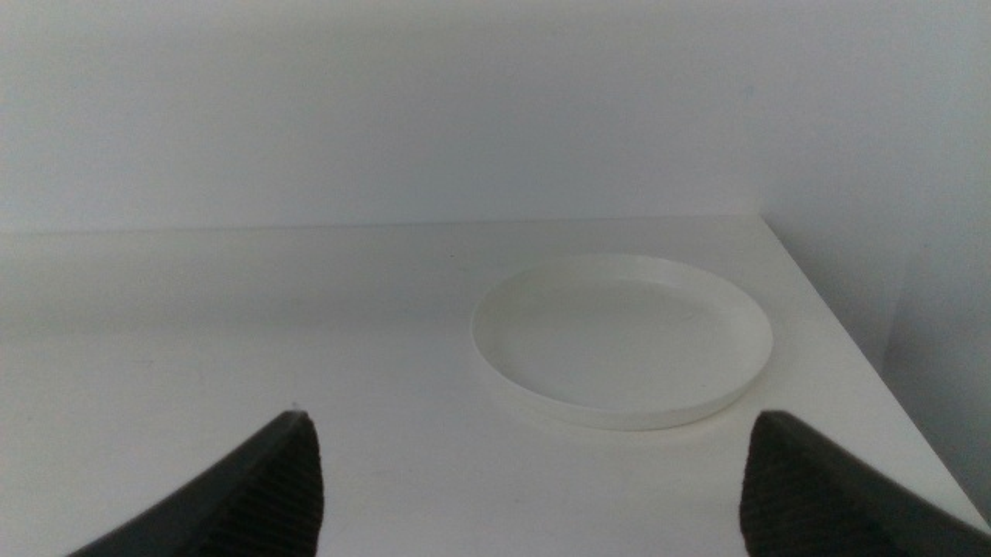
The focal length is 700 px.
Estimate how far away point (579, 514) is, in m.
0.336
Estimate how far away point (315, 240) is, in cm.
62.5
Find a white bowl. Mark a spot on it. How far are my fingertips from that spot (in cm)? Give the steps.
Where the fingertips would meet: pixel (534, 463), depth ≈ 11.9 cm
White bowl: pixel (623, 338), depth ≈ 46.3 cm
Ahead = object depth - fingertip depth = 46.3 - 11.9 = 34.4 cm
Right of the fingertips ≈ 7.8 cm
Down from the fingertips ≈ 0.9 cm
Distance = √(ahead² + right² + down²) = √(34.4² + 7.8² + 0.9²) = 35.3 cm
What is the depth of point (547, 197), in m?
0.641
